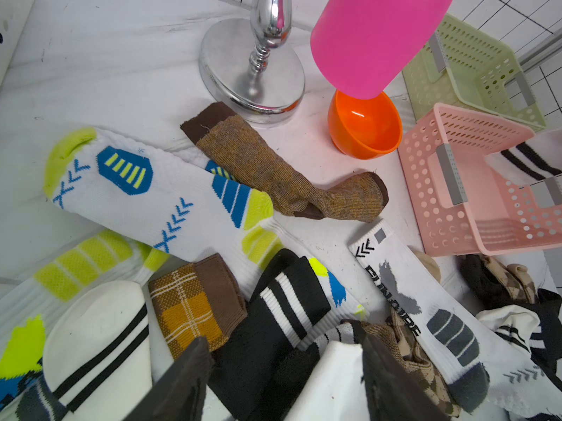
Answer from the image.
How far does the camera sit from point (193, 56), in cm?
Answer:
It's about 30.4 centimeters away.
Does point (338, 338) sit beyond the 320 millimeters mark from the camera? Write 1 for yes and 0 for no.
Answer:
0
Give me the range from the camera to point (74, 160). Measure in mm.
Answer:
Its depth is about 189 millimeters.
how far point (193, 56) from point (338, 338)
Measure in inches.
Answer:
Around 13.8 inches, point to point.
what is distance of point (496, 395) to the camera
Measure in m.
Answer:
Looks like 0.312 meters.
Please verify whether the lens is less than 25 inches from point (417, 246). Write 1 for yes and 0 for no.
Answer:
1
